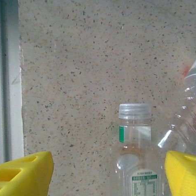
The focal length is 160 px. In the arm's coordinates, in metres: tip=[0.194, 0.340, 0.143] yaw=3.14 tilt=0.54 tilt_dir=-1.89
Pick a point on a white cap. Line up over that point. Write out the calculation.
White cap: pixel (135, 111)
Where the gripper would land: (91, 129)
Offset right in the picture ≈ 0.048 m
Offset up in the picture ≈ 0.026 m
Picture right, in the arm's axes = (cos(yaw), sin(yaw)) = (cos(3.14), sin(3.14)) = (-1.000, 0.002)
Picture up, in the arm's axes = (-sin(yaw), cos(yaw)) = (-0.002, -1.000)
Move = offset right × picture right + offset up × picture up = 0.048 × (-1.000, 0.002) + 0.026 × (-0.002, -1.000) = (-0.048, -0.026) m
Target = tip + move = (0.194, 0.340) + (-0.048, -0.026) = (0.146, 0.314) m
Distance to move = √((-0.048)² + (-0.026)²) = 0.055 m
Lined up before the move (within 0.02 m)? 0.055 ≥ 0.02, so no
